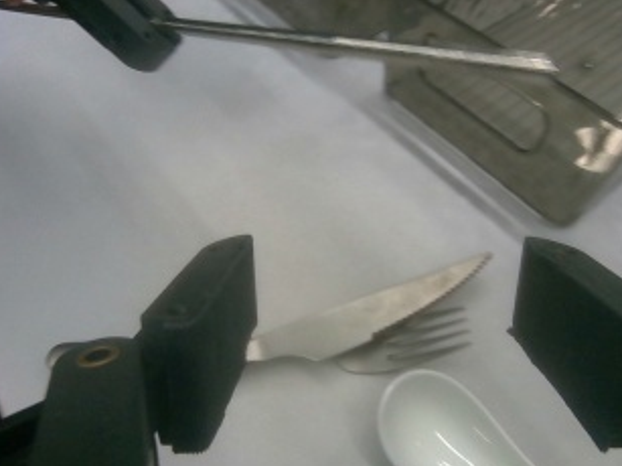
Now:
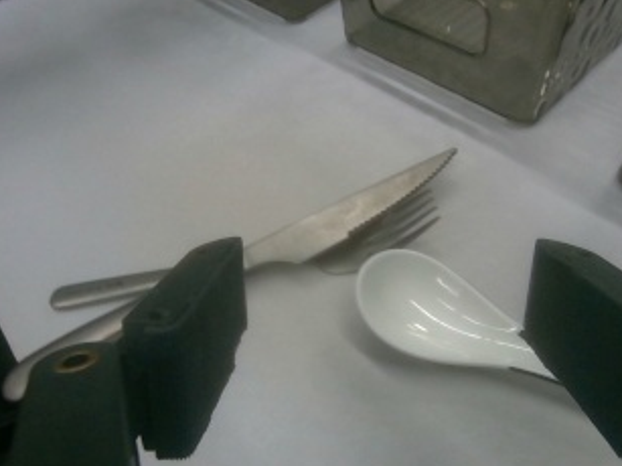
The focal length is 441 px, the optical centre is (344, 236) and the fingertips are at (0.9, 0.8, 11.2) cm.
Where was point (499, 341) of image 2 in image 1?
out of view
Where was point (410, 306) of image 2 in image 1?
[435, 439]
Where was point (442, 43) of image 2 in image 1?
[490, 128]
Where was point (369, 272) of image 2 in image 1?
[395, 396]
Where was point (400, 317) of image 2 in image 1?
[422, 447]
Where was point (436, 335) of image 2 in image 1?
out of view
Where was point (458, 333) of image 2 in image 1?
out of view
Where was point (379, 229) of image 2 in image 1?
[405, 332]
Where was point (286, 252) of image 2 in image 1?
[305, 346]
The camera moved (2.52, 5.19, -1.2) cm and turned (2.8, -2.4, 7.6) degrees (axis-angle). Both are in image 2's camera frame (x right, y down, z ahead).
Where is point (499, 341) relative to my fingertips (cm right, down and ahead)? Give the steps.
In image 1: out of view, so can't triangulate
Depth ≈ 16.9 cm
Right of the camera = (x − centre x) × depth ÷ focal length = (499 − 344) × 16.9 ÷ 441 = 5.9 cm
Down from the camera = (y − centre y) × depth ÷ focal length = (341 − 236) × 16.9 ÷ 441 = 4.0 cm
Offset = (right, down, depth) − fingertips = (5.9, 4.0, 16.9) − (0.9, 0.8, 11.2) = (5.0, 3.2, 5.7) cm
If I closed now, would that point be between the fingertips? no
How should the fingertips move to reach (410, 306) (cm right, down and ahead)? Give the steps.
In image 1: (435, 439)
Lens distortion: small
With the camera's turn undone = (435, 439) rotated by (-2.8, 2.4, -7.6) degrees = (485, 452)
Shift in y = 452 − 306 = 146 px
Pixels from centre = 452 − 236 = 216 px
Depth = (focal length × move down − pixels from centre × move ahead) ÷ shift = (441 × 5.19 − 216 × (-1.2)) ÷ 146 = (2288.79 − (-259.2)) ÷ 146 = 2547.99 ÷ 146 = 17.5 cm
Right of the camera = (x − centre x) × depth ÷ focal length = (410 − 344) × 17.5 ÷ 441 = 2.6 cm
Down from the camera = (y − centre y) × depth ÷ focal length = (306 − 236) × 17.5 ÷ 441 = 2.8 cm
Offset = (right, down, depth) − fingertips = (2.6, 2.8, 17.5) − (0.9, 0.8, 11.2) = (1.7, 2.0, 6.3) cm
If I closed now, would that point be between the fingertips? no
